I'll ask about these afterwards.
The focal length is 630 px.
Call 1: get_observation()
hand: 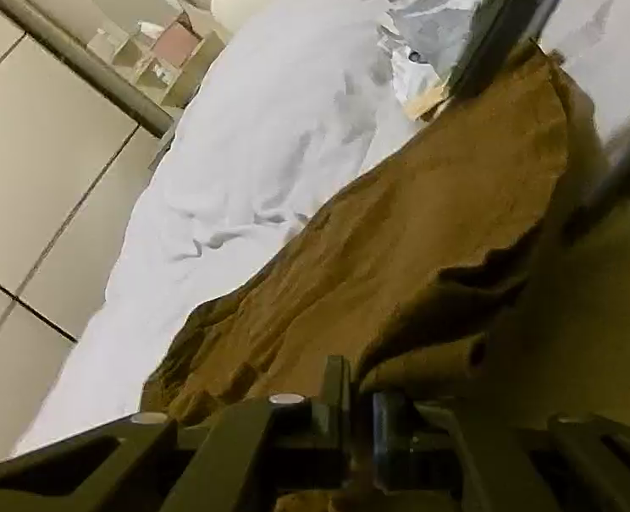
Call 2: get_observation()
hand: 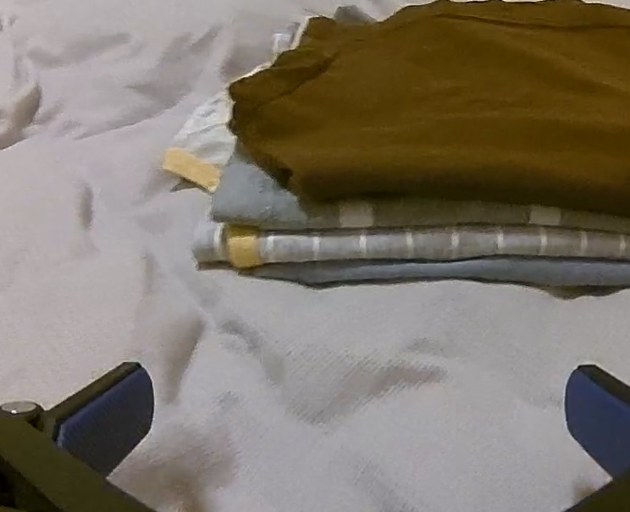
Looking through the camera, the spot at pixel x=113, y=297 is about 0.22 m away.
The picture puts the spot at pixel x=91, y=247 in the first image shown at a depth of 2.25 m.
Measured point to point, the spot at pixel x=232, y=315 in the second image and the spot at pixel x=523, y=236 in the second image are 0.12 m apart.
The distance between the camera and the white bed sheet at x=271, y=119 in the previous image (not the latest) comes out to 0.66 m.
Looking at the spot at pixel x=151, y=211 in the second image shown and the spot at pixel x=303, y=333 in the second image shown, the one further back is the spot at pixel x=151, y=211 in the second image shown.
